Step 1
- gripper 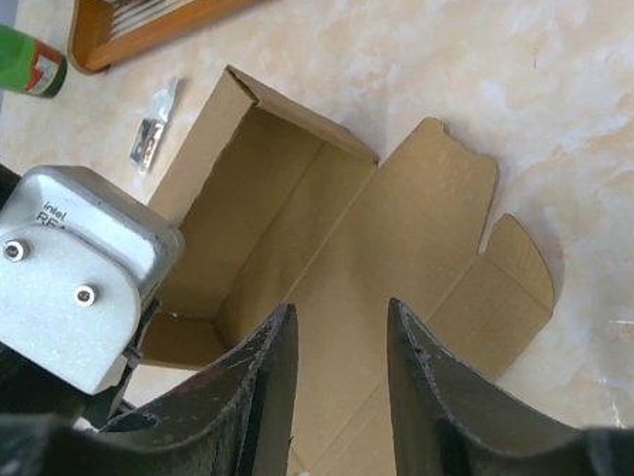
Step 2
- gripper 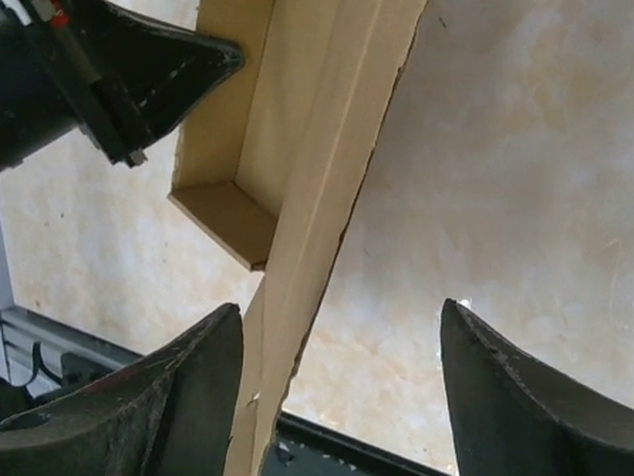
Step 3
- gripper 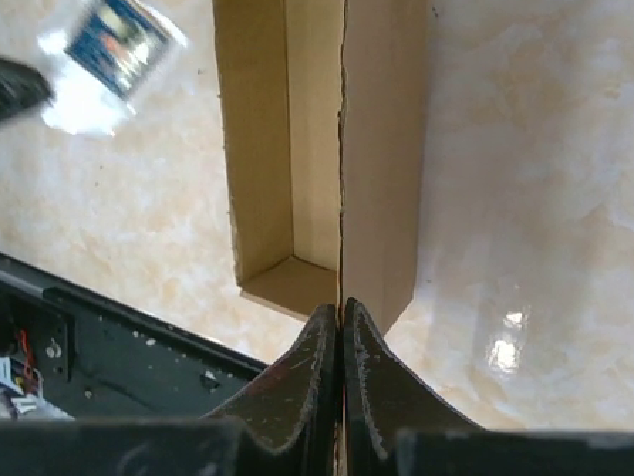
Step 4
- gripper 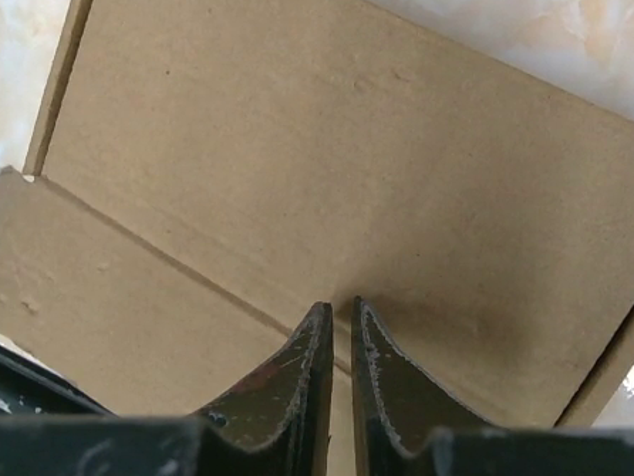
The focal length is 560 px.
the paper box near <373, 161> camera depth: 142 mm.
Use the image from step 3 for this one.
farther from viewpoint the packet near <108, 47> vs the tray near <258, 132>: The tray.
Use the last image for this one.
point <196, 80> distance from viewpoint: 158 mm.
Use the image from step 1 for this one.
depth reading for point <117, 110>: 584 mm.
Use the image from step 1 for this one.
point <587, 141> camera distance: 266 mm.
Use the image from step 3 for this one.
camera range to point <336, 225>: 344 mm.
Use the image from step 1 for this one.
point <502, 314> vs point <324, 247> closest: Point <502, 314>.
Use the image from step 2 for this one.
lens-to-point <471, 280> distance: 281 mm.
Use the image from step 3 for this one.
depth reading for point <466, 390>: 326 mm.
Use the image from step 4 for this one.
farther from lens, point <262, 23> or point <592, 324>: Point <262, 23>.
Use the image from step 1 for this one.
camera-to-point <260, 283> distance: 401 mm.
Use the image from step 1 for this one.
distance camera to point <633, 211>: 247 mm.
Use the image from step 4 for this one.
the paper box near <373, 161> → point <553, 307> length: 57 mm.
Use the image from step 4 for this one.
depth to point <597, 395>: 129 mm.
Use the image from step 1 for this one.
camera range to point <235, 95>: 303 mm.
